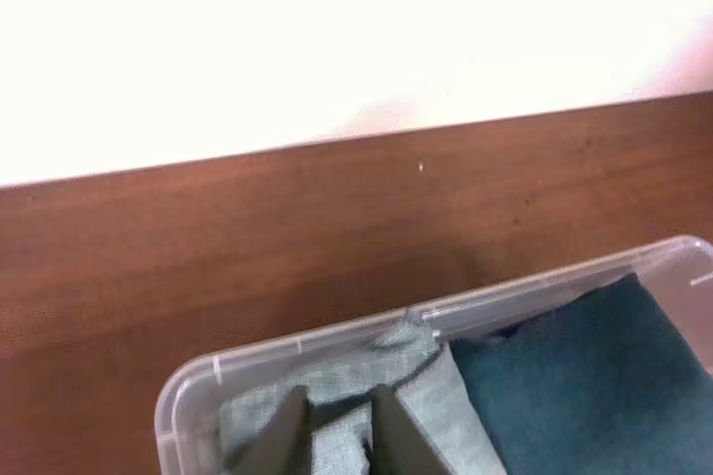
**how much distance between gripper fingers and the container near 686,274
Use a full sentence.**
Measured from the fingertips, the container is 352 mm away.

**What is the Euclidean distance from the gripper fingertips to the blue garment near 612,421? Use a full sentence.**
Distance from the claw tips to the blue garment near 612,421 is estimated at 236 mm.

